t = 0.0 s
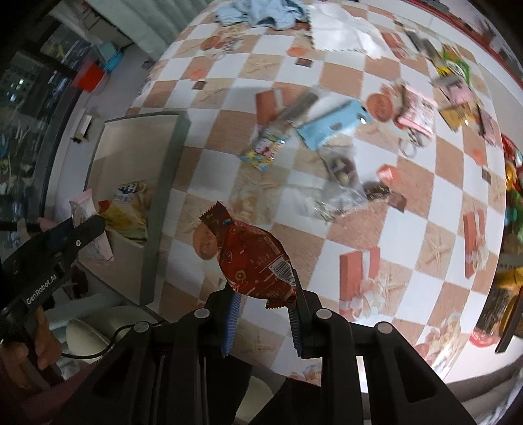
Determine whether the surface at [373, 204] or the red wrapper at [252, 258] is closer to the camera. red wrapper at [252, 258]
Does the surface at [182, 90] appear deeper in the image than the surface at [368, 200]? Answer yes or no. Yes
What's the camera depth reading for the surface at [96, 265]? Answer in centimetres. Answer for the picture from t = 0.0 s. 28.2
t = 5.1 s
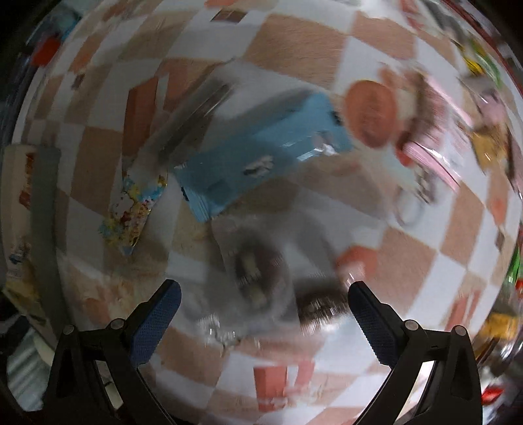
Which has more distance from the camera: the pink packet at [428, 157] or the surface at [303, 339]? surface at [303, 339]
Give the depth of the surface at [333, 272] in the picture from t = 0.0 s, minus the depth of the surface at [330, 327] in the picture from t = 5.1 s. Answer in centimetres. 9.9
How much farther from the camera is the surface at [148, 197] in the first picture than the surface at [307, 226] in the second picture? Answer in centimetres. 13.0
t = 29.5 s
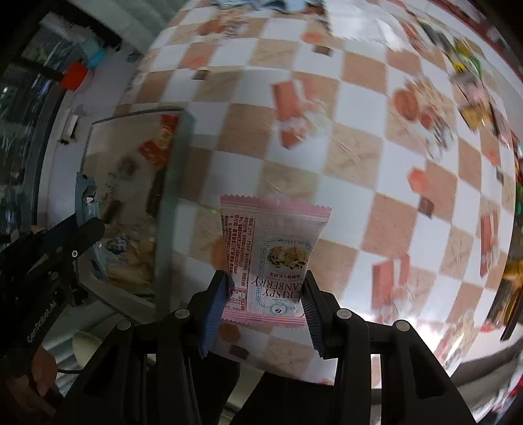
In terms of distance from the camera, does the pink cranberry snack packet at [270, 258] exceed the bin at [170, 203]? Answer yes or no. No
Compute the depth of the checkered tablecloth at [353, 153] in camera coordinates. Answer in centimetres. 21.1
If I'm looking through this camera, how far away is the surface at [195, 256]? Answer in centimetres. 25.2
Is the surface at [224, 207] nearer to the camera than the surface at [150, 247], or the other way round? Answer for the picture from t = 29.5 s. surface at [224, 207]
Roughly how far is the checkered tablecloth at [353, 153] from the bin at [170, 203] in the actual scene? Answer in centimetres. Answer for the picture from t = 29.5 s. 23.0
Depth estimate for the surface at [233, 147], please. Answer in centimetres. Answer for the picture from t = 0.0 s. 26.1
